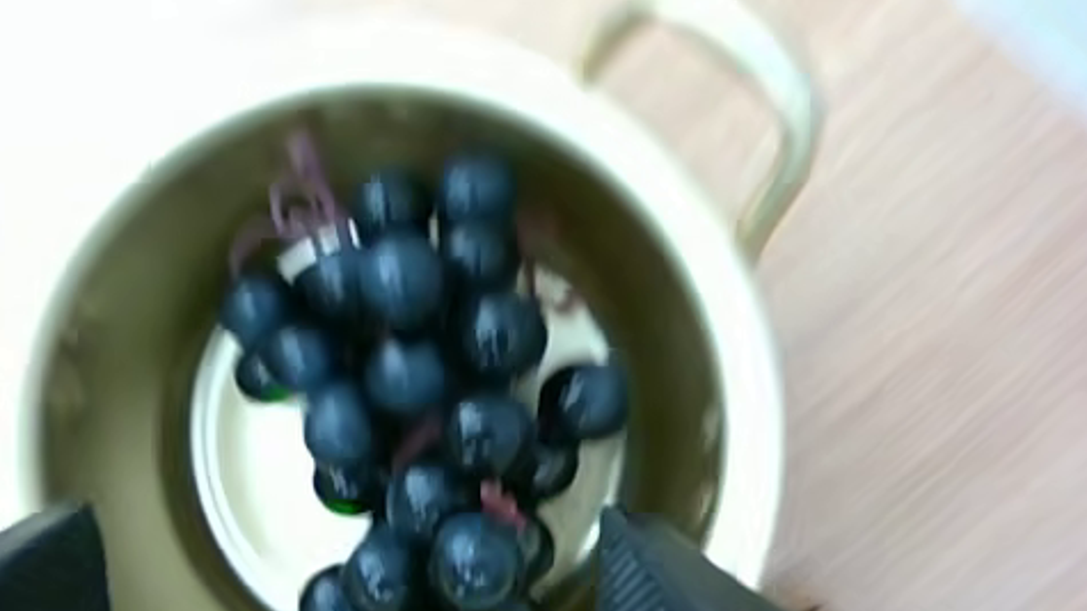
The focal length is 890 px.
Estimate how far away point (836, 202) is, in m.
0.25
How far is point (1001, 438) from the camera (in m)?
0.23
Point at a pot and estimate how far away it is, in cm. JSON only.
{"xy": [140, 429], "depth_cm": 22.3}
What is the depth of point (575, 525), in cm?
23.2
